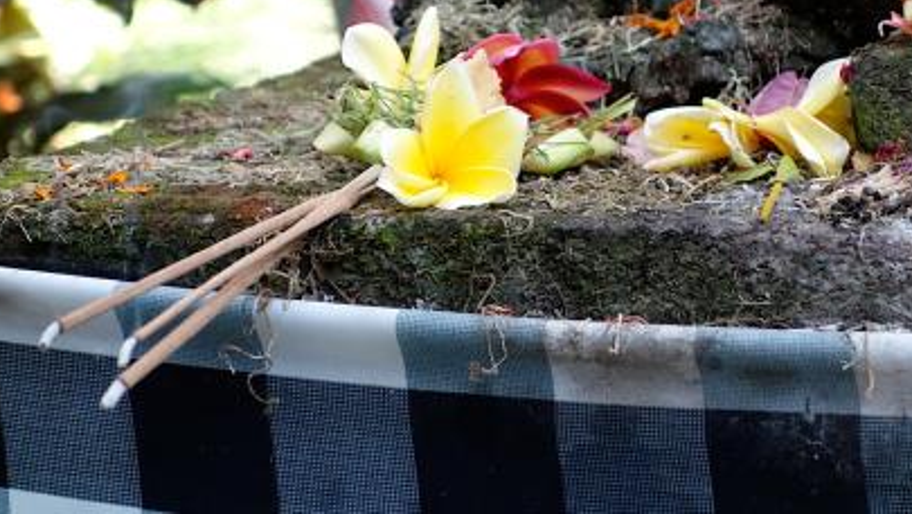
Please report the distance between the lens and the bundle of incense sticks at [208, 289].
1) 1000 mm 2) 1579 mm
1) 1000 mm
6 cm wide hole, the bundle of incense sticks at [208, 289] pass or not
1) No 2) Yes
2) Yes
